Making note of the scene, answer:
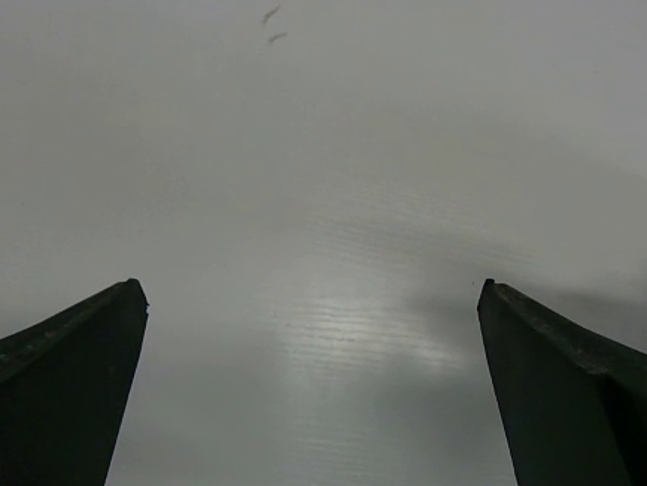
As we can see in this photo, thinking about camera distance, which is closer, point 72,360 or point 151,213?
point 72,360

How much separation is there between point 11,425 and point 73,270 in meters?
0.271

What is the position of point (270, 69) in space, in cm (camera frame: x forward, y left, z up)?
(38.8, 3.5, 11.6)

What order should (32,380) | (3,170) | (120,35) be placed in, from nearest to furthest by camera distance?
(32,380), (3,170), (120,35)

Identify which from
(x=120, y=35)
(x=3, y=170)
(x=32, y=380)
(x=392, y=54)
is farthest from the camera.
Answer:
(x=392, y=54)

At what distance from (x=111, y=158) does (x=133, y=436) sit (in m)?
0.164

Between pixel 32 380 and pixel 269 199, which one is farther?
pixel 269 199

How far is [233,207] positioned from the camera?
367mm

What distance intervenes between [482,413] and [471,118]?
200 millimetres

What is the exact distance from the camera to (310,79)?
1.286 feet

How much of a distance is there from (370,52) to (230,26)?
0.098m

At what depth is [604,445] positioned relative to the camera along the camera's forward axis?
8.3 centimetres

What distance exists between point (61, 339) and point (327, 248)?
270mm

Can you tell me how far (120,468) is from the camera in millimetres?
330

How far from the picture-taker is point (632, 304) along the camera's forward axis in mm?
404

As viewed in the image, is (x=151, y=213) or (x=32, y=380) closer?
(x=32, y=380)

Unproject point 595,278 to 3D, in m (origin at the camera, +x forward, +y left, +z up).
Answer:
(0.402, -0.190, -0.024)

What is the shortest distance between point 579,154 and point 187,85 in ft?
0.919

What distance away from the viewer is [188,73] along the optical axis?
37.8 cm

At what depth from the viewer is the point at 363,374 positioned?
0.362 meters

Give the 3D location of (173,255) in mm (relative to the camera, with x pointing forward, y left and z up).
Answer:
(356, 90, -7)

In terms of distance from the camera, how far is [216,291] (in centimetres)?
35.6

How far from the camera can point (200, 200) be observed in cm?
36.4
